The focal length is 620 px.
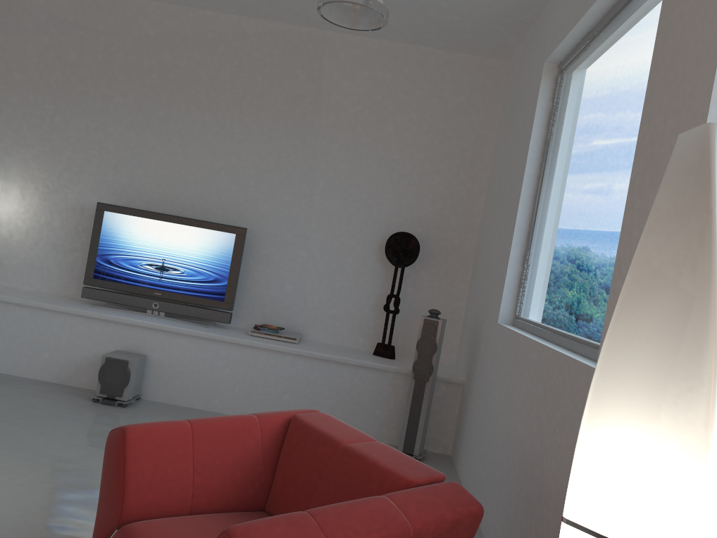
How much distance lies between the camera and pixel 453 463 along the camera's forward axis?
4961mm

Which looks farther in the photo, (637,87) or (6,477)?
(6,477)

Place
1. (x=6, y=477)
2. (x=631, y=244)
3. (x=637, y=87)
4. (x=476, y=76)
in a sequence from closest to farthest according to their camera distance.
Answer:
(x=631, y=244) < (x=637, y=87) < (x=6, y=477) < (x=476, y=76)

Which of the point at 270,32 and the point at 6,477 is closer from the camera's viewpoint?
the point at 6,477

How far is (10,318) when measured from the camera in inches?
207

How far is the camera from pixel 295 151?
5.79 meters

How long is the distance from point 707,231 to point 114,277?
17.5 ft

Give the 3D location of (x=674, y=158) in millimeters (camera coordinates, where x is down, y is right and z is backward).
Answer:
(-201, 575, -1138)

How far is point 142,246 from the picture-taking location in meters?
5.58

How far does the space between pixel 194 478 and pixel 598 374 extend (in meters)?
1.79

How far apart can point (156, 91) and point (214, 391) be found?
2.82m

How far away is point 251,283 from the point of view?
5.81 meters

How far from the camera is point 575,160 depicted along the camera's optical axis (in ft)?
11.7

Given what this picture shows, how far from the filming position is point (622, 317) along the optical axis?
3.65 ft

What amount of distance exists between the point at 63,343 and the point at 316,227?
238cm

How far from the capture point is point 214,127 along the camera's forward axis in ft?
19.0

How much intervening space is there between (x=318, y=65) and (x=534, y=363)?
371cm

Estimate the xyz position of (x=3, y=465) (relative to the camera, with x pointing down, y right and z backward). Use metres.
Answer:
(1.08, -1.95, -3.43)

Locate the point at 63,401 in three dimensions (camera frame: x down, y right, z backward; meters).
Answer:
(1.02, -2.25, -4.77)

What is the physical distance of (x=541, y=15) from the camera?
464 cm

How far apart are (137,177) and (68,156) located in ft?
2.23

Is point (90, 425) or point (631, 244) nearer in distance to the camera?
point (631, 244)

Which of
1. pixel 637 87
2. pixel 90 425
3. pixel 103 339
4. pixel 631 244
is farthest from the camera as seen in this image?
pixel 103 339
